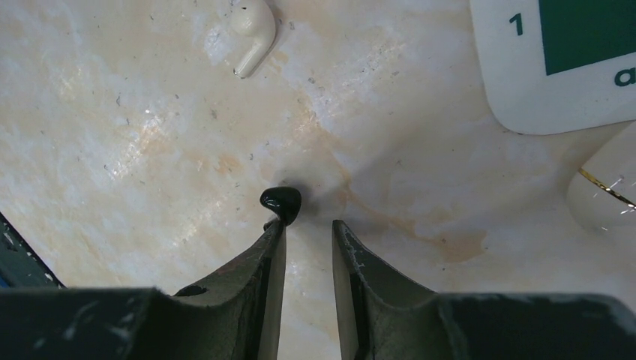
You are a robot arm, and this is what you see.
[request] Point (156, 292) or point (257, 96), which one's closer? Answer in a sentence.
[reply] Point (156, 292) sits closer.
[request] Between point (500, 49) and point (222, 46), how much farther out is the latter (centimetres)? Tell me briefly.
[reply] by 3.5 cm
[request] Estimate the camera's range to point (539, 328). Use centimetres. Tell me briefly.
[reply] About 3.2 cm from the camera.
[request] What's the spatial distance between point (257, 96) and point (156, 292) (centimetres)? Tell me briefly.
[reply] approx 12.0 cm
